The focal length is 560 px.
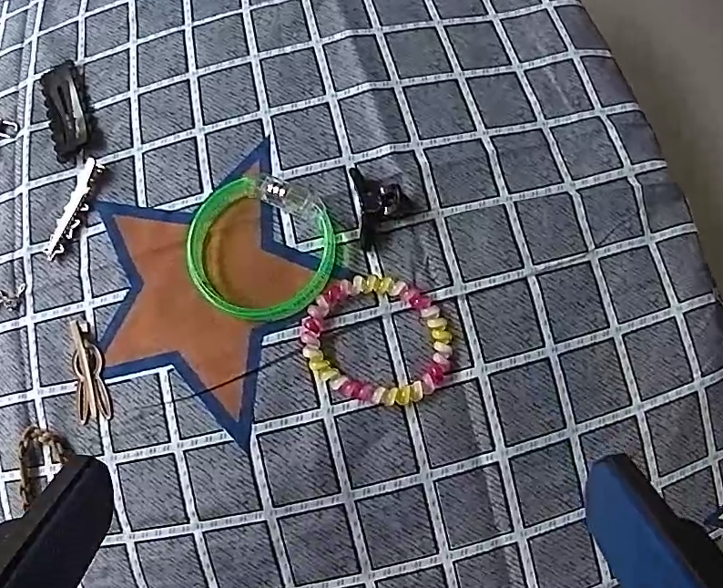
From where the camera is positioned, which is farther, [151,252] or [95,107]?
[95,107]

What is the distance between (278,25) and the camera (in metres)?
0.32

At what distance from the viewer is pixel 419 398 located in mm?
265

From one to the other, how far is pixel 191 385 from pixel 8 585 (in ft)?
0.69

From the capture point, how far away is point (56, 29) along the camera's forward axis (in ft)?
1.08

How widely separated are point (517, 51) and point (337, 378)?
0.23 metres

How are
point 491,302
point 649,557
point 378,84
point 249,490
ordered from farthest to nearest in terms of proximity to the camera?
point 378,84 > point 491,302 > point 249,490 > point 649,557

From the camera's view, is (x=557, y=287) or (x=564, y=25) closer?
(x=557, y=287)

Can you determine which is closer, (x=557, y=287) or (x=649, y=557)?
(x=649, y=557)

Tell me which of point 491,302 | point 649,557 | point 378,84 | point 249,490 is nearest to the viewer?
point 649,557

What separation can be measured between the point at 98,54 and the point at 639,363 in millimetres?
385

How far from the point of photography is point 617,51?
0.96 metres

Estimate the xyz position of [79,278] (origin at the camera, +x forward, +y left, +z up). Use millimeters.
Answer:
(286, 158, 9)

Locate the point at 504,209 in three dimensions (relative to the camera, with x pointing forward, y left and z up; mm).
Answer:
(290, -76, 45)

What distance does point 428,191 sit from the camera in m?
0.29

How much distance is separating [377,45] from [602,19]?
3.040 feet

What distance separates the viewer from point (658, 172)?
0.957 feet

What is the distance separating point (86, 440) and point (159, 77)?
8.71 inches

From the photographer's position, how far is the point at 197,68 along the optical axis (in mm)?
318

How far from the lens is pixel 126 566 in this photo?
0.819 feet

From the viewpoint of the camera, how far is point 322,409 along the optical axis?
0.27 metres

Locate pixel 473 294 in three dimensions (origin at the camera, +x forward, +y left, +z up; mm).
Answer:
(280, -56, 0)

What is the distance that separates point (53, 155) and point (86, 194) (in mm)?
45
